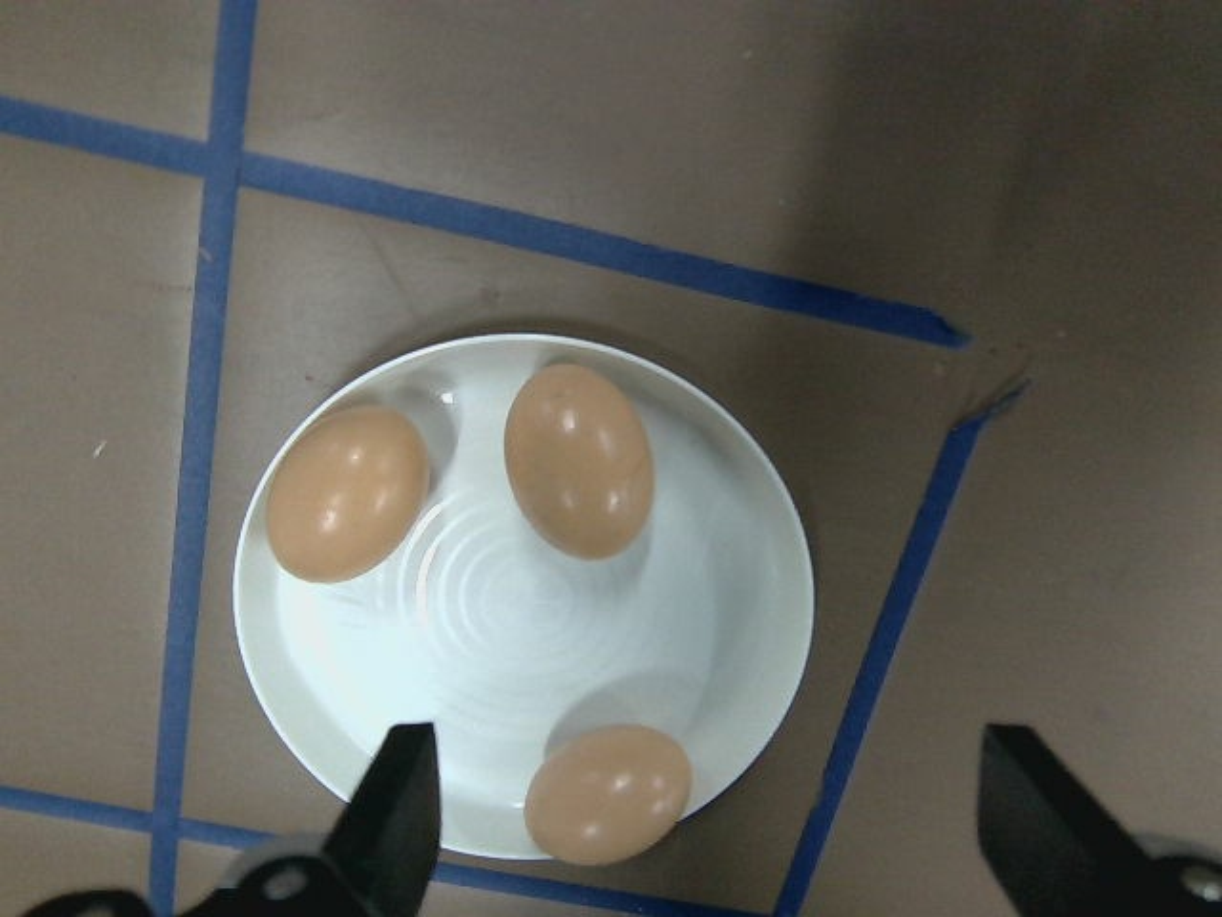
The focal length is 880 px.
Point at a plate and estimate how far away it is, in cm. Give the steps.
Pixel: (478, 660)
Edges: (247, 676), (795, 509)
Apparent size = √((795 - 247)² + (676 - 509)²) = 573 px
True size ≈ 18.8 cm
Distance = focal length · true size / apparent size = 880 · 18.8 / 573 = 28.9 cm
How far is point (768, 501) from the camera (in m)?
0.282
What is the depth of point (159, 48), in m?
0.249
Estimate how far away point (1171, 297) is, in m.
0.274
